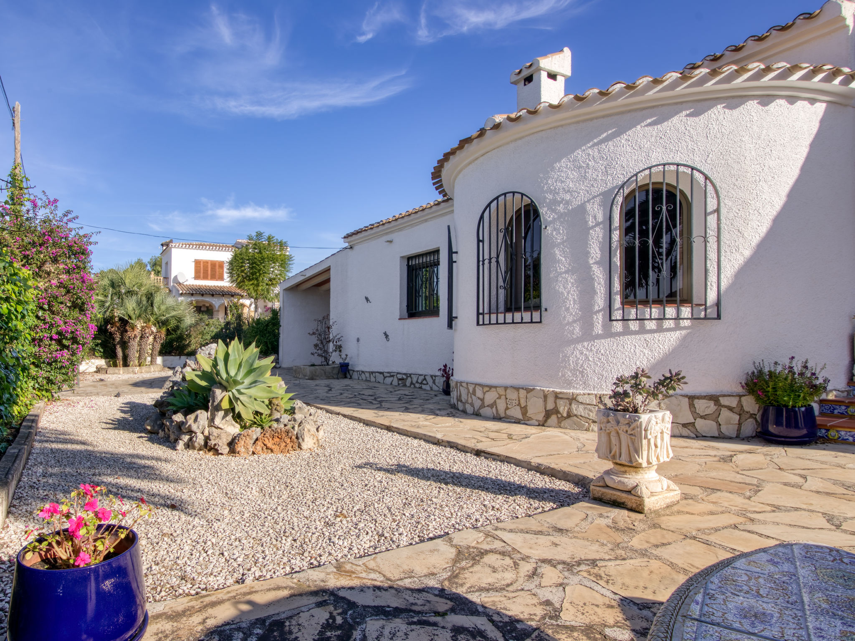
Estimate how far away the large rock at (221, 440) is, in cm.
504.7
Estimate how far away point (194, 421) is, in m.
5.211
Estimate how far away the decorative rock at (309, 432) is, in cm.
522.3
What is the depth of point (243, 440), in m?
5.031
